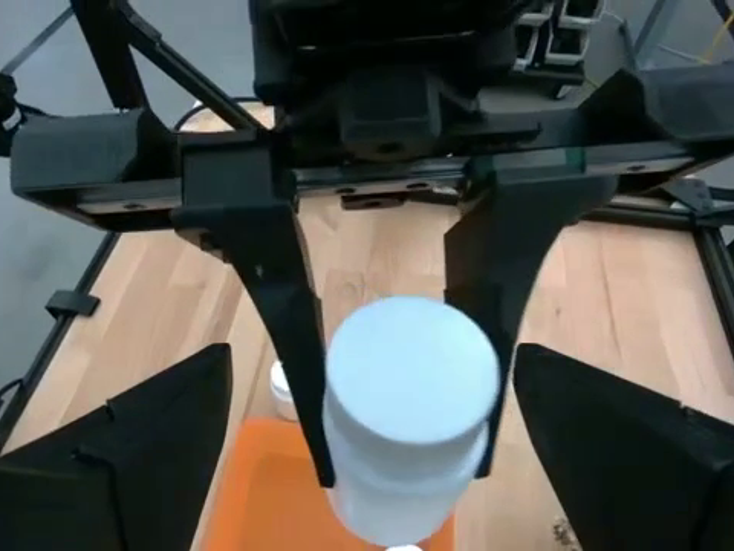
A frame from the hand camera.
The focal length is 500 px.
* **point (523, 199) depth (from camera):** 130 millimeters
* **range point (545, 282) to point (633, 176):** 487 millimeters
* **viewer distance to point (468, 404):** 104 millimeters
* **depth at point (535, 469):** 477 millimeters
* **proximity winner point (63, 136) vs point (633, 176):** point (63, 136)
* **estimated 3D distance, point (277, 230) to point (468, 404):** 61 millimeters
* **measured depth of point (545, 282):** 607 millimeters
